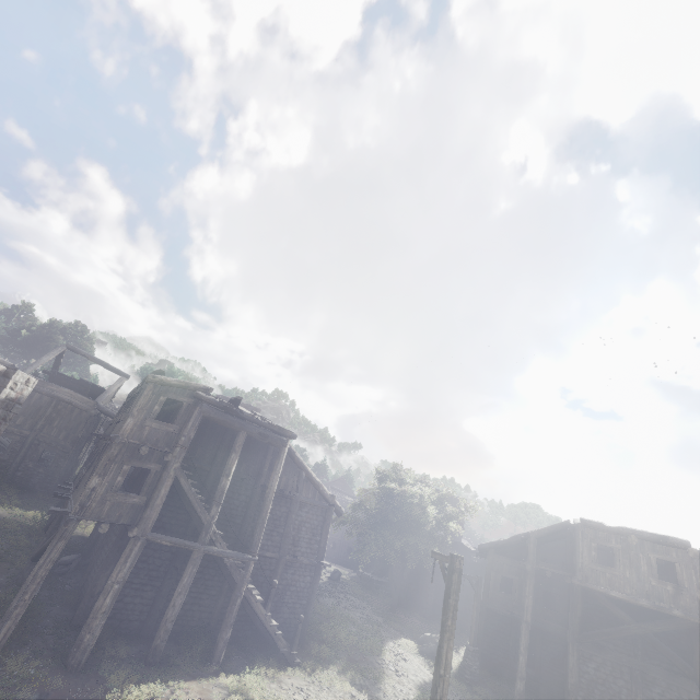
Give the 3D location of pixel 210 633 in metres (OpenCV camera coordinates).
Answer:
(-6.16, 12.54, 15.46)

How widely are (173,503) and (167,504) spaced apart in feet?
0.73

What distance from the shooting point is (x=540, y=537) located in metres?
23.0

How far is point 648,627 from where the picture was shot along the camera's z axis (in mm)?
16469

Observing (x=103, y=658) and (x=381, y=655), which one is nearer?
(x=103, y=658)

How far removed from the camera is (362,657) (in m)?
17.6

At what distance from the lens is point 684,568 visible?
1647 cm

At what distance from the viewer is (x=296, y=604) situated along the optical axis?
1812 cm

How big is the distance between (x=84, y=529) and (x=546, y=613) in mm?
27632

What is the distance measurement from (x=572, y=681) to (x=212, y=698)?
687 inches

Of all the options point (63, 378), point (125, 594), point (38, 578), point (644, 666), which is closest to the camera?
point (38, 578)

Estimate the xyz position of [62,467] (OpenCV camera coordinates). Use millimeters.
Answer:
(-18444, 7553, 22484)

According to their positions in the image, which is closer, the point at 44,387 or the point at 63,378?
the point at 44,387

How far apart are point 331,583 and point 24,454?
24.1 meters

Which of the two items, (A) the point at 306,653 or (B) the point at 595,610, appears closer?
(A) the point at 306,653

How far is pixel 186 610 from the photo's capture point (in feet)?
49.9

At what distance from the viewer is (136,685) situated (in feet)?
36.7

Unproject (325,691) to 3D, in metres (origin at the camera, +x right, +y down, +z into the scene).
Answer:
(-0.99, 13.81, 14.14)

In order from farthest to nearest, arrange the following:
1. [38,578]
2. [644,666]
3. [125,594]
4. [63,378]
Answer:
[63,378] → [644,666] → [125,594] → [38,578]

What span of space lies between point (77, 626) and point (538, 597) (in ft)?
78.6

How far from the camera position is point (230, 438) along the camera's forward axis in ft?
58.0

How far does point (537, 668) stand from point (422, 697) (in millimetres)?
11025

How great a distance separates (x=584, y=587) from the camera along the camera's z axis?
57.4 feet
